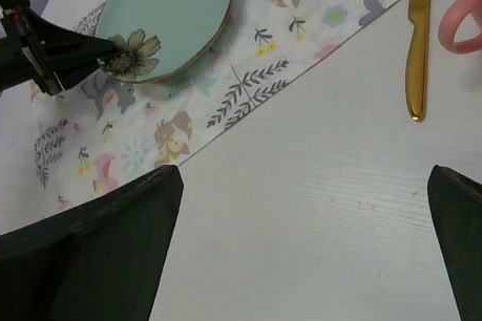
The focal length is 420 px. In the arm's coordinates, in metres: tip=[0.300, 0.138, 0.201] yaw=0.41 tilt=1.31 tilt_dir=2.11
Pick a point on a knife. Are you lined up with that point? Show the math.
Knife: pixel (421, 23)
Where the gripper would land, going straight down: (420, 240)
Gap right in the picture ≈ 0.025 m
Gap up in the picture ≈ 0.190 m
Picture right, in the arm's axes = (cos(yaw), sin(yaw)) = (cos(0.41), sin(0.41)) = (0.917, 0.399)
Picture up, in the arm's axes = (-sin(yaw), cos(yaw)) = (-0.399, 0.917)
Move = gap right · picture right + gap up · picture up = 0.025 · (0.917, 0.399) + 0.190 · (-0.399, 0.917) = (-0.053, 0.184) m
Goal = tip + move = (0.300, 0.138) + (-0.053, 0.184) = (0.247, 0.322) m
Distance to move = √((-0.053)² + 0.184²) = 0.191 m
Lined up (within 0.02 m)? 0.191 ≥ 0.02, so no
